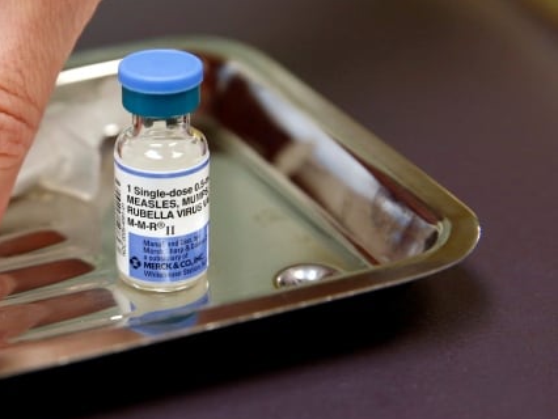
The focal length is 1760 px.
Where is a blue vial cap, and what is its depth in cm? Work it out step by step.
Location: (160, 83)
Edges: (119, 83), (202, 81)
Span in the image = √((202 − 119)² + (83 − 81)²) = 83 px
Actual span ≈ 1.4 cm
Depth = focal length × actual span ÷ span in the image = 1760 × 1.4 ÷ 83 = 29.7 cm
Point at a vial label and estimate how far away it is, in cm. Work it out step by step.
Location: (163, 223)
Edges: (161, 286), (163, 173)
Span in the image = √((163 − 161)² + (286 − 173)²) = 113 px
Actual span ≈ 2.0 cm
Depth = focal length × actual span ÷ span in the image = 1760 × 2.0 ÷ 113 = 31.2 cm
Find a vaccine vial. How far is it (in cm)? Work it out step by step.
Location: (161, 174)
Edges: (161, 49), (164, 290)
Span in the image = √((164 − 161)² + (290 − 49)²) = 241 px
Actual span ≈ 4.2 cm
Depth = focal length × actual span ÷ span in the image = 1760 × 4.2 ÷ 241 = 30.7 cm
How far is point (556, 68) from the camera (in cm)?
39.3
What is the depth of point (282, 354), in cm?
29.8
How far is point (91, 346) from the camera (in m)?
0.283
